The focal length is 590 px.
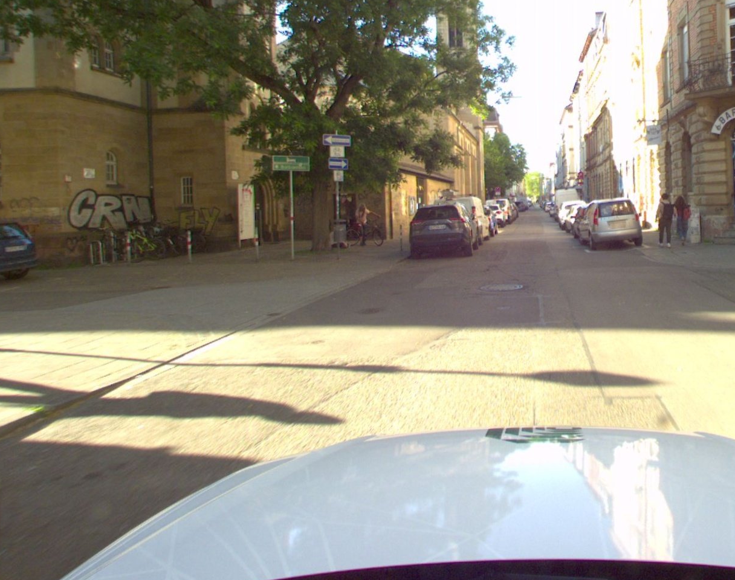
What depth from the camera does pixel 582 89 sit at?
59.3 meters

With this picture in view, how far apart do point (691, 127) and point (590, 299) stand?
12650mm

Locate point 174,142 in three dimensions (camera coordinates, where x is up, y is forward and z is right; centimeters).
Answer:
(534, 2333, -668)

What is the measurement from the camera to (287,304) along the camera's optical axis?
1017 cm

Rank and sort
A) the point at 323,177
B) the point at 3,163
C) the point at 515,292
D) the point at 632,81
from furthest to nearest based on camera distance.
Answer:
the point at 632,81 → the point at 3,163 → the point at 323,177 → the point at 515,292

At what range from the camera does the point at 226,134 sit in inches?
900

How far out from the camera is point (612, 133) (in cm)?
3747

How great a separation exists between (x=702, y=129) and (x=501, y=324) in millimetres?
13615

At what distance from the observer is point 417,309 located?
8747 mm

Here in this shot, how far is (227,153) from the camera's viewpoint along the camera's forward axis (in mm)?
22924

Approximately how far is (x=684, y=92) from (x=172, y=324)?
17432 millimetres

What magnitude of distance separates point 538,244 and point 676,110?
7033mm

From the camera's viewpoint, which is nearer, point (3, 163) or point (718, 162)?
point (718, 162)

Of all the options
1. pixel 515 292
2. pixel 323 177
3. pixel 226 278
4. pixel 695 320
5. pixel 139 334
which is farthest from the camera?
pixel 323 177

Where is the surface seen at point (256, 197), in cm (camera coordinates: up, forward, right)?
(382, 2617, -435)

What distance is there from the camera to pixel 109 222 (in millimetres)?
21912

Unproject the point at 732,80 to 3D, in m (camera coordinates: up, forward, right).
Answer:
(6.41, 15.75, 11.39)

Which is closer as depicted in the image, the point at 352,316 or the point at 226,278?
the point at 352,316

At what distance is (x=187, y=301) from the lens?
11332 mm

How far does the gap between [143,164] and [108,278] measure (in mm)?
7886

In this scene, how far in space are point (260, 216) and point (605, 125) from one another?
27962 mm

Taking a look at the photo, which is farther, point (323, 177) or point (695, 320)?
point (323, 177)

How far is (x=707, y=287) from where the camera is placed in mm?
9050
